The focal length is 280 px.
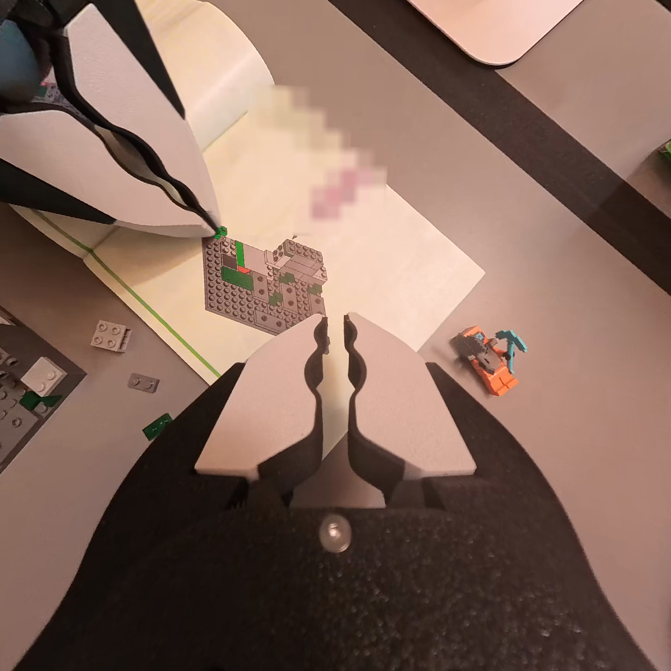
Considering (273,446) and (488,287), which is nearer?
(273,446)

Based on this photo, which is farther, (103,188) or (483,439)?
(103,188)

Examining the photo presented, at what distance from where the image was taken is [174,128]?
13.0 cm

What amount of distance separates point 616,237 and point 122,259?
33.7 cm

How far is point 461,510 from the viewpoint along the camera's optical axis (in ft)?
0.185

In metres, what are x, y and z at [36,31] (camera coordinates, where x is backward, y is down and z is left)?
(-0.098, -0.105, 0.104)

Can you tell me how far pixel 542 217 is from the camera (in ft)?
0.654

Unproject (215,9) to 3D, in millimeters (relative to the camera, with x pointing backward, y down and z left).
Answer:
(-181, -210, 77)

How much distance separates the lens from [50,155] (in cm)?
10.4

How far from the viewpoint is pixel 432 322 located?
0.186m

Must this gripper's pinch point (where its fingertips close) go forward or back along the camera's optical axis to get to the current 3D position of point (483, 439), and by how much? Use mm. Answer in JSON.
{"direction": "back", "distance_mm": 74}

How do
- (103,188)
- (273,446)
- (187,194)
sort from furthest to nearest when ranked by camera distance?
(187,194) → (103,188) → (273,446)

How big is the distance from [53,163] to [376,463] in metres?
0.155

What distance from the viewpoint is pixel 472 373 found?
183 mm

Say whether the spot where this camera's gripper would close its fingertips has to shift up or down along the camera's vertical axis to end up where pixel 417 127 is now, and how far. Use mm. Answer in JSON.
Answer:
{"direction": "up", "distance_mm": 142}

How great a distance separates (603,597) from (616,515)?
19.8 centimetres

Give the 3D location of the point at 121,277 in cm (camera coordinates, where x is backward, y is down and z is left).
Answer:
(-17.9, -3.7, 13.6)

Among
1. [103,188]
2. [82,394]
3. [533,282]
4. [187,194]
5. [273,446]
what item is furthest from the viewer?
[533,282]

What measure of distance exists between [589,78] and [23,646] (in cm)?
52.1

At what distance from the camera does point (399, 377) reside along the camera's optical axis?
0.295 feet

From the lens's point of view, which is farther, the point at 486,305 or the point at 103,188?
the point at 486,305

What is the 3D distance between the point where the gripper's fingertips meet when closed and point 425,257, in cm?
8.9

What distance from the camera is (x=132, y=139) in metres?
0.124

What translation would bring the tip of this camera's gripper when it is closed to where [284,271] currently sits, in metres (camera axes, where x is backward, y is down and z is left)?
(-0.042, -0.034, 0.034)

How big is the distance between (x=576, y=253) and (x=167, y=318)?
279 mm

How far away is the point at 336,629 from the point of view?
4.0 centimetres

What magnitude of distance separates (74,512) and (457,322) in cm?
25.9
